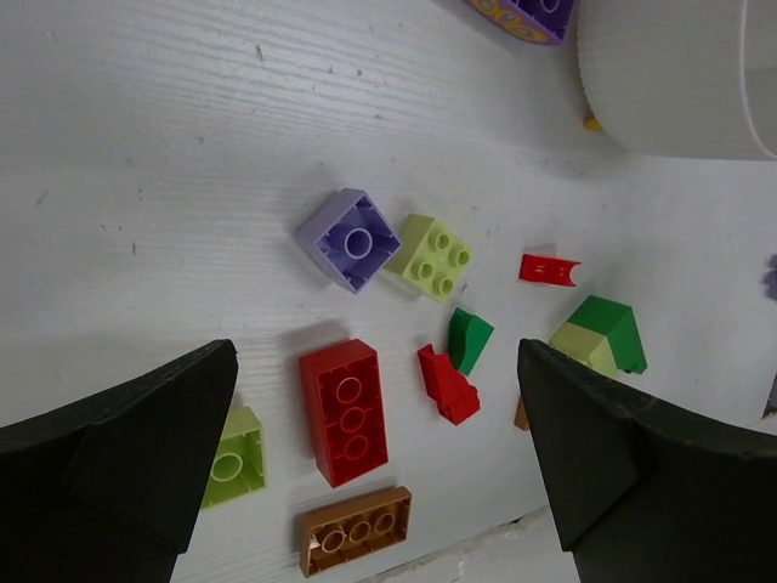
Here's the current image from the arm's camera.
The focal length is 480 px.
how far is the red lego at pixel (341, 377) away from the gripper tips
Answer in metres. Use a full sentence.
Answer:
The Euclidean distance from the gripper fingertips to the red lego at pixel (341, 377) is 0.07 m.
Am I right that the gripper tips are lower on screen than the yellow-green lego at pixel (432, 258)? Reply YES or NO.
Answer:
YES.
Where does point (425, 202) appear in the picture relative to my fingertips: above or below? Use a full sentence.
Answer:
In the picture, point (425, 202) is above the fingertips.
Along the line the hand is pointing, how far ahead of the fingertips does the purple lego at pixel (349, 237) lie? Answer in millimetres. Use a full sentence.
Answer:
Depth-wise, along the approach, the purple lego at pixel (349, 237) lies in front of the fingers by 70 mm.
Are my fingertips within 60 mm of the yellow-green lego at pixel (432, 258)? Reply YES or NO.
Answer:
NO.
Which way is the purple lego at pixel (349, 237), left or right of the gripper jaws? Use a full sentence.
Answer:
In the photo, the purple lego at pixel (349, 237) is found to the left of the gripper.
